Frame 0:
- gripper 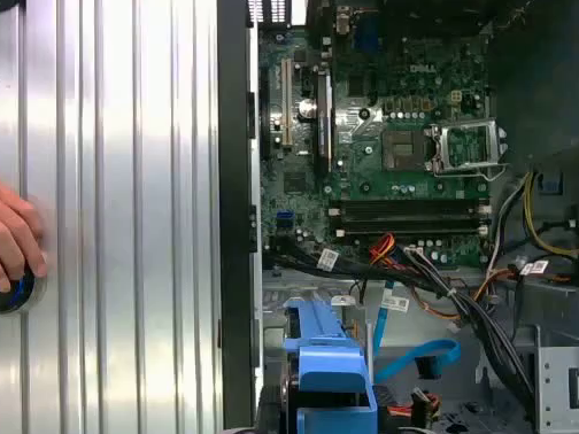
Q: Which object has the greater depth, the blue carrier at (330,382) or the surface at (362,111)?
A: surface at (362,111)
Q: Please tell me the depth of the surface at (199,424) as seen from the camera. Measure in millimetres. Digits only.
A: 464
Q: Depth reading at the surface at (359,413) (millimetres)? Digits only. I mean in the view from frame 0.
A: 111
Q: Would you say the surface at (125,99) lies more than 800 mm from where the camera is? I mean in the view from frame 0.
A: no
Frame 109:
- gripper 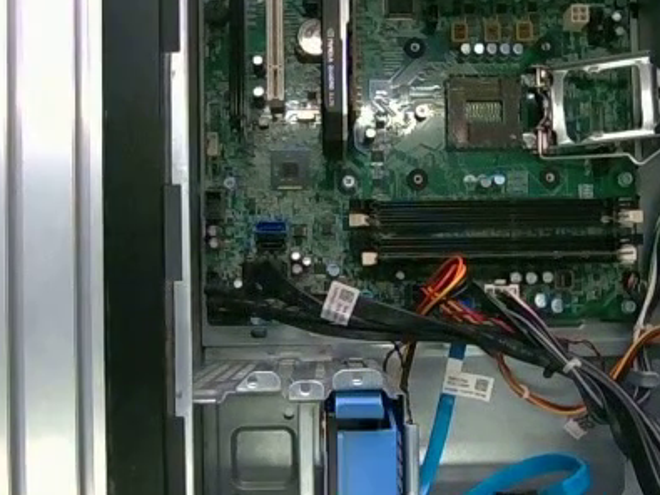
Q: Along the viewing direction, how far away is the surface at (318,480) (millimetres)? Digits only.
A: 229
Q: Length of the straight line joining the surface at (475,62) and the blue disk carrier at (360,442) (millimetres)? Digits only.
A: 242
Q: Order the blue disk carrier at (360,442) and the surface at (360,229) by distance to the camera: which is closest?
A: blue disk carrier at (360,442)
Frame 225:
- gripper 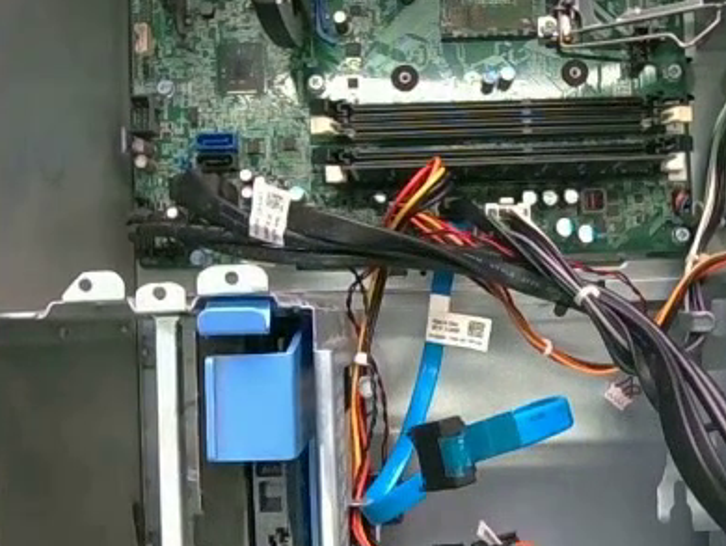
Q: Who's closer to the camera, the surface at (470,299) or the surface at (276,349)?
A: surface at (276,349)
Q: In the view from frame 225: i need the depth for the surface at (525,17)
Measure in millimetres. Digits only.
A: 323
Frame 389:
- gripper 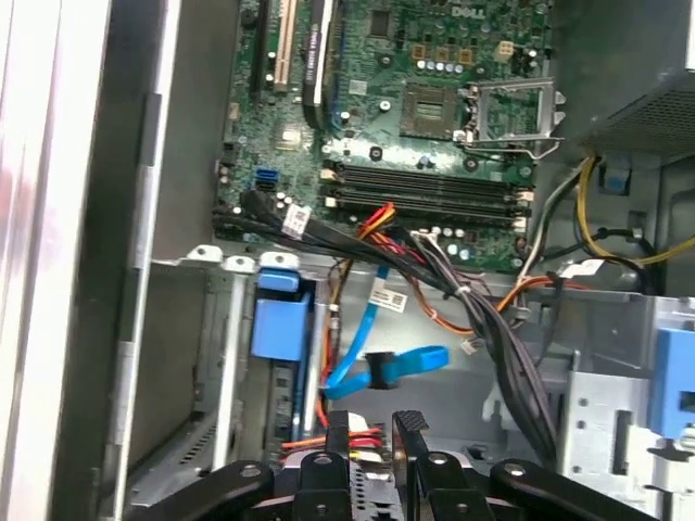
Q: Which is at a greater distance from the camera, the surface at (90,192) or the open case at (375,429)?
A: open case at (375,429)
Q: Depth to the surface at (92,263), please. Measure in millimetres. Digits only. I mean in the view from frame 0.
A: 472
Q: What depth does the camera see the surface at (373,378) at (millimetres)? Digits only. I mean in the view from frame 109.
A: 228
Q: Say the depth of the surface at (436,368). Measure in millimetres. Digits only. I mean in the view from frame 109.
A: 383
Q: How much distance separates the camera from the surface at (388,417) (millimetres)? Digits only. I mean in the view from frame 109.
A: 235
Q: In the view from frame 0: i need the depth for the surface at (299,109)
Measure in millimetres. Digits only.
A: 456
